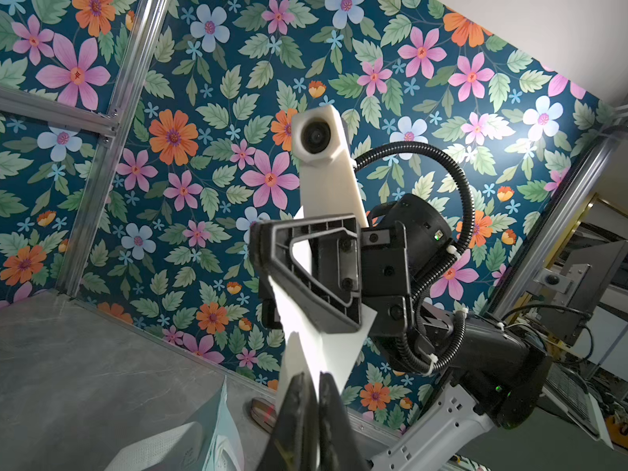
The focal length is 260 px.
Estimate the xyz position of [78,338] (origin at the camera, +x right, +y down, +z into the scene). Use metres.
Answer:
(-0.508, 0.207, 0.569)

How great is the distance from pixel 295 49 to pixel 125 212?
0.561 m

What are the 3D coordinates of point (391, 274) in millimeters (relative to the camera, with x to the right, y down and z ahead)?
(49, 24, 168)

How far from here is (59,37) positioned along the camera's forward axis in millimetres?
457

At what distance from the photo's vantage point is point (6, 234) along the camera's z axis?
512mm

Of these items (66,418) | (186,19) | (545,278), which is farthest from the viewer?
(545,278)

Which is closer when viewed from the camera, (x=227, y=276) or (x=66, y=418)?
(x=66, y=418)

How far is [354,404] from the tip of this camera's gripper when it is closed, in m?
0.819

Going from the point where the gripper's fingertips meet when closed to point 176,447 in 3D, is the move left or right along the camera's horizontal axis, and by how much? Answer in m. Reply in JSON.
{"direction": "left", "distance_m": 0.151}

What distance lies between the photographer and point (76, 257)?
26.36 inches

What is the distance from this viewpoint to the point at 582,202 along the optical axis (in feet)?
2.149

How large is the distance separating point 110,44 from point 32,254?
45.6 centimetres

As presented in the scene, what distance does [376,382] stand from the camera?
769 millimetres

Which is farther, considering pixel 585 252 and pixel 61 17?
pixel 585 252

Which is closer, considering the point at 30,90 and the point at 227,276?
the point at 30,90

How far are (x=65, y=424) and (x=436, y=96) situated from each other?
933 millimetres

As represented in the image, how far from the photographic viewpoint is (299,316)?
0.120 metres

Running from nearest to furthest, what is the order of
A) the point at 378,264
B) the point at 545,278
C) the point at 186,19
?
the point at 378,264 < the point at 186,19 < the point at 545,278

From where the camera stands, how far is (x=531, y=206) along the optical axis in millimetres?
674

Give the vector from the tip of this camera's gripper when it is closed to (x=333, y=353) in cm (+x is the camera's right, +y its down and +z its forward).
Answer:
(0.9, 0.7, 4.3)

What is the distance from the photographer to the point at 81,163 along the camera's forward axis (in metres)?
0.601

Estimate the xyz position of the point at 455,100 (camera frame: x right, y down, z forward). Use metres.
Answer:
(0.335, -0.299, 0.622)

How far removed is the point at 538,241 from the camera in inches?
26.79

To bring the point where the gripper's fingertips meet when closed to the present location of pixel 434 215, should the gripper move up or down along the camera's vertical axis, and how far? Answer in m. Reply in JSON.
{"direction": "up", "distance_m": 0.067}

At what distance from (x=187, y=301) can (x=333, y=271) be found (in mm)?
683

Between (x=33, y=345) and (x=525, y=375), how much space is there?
84.6 cm

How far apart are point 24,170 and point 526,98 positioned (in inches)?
42.06
